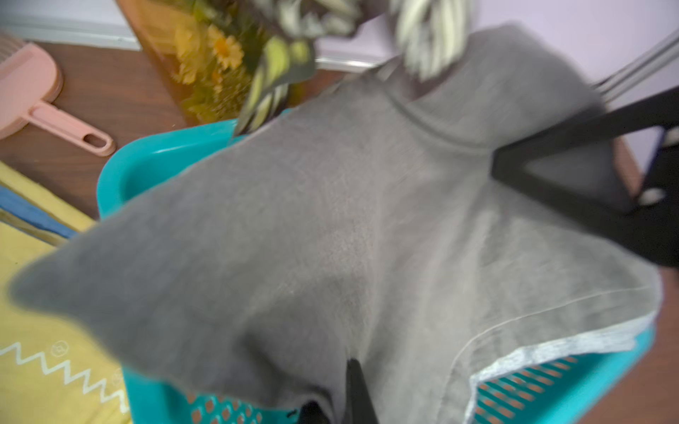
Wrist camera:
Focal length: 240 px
- the point at (470, 227) distance to camera: 6in
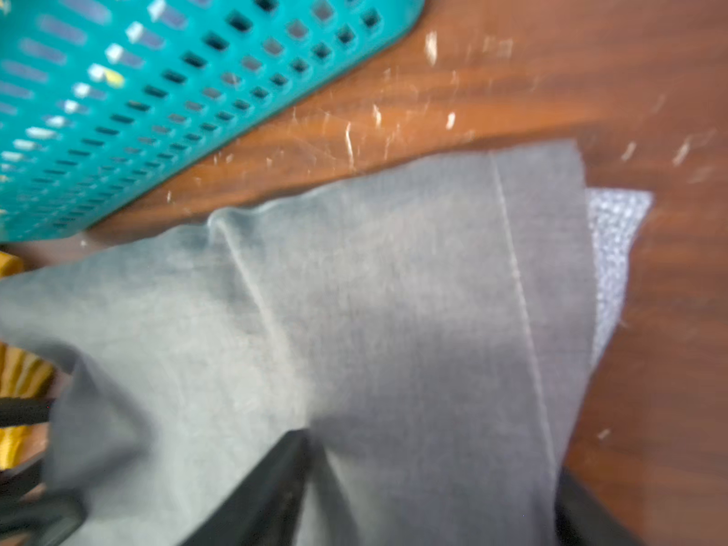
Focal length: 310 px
- the point at (88, 154) distance to camera: 6in
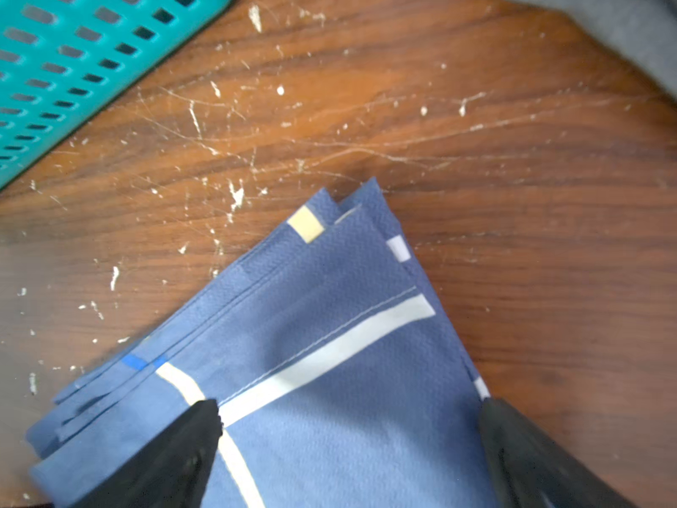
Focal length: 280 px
- the point at (340, 406) distance to camera: 4in
